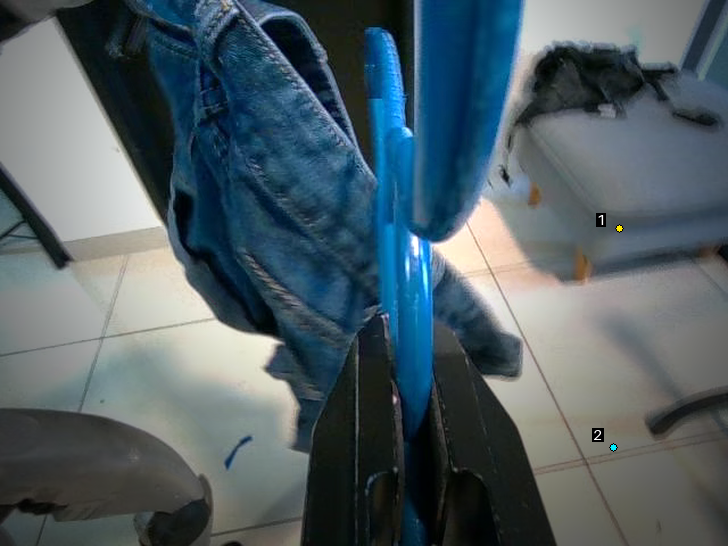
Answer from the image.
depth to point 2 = 34.5 inches
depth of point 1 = 36.5 inches
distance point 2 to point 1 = 17.1 inches
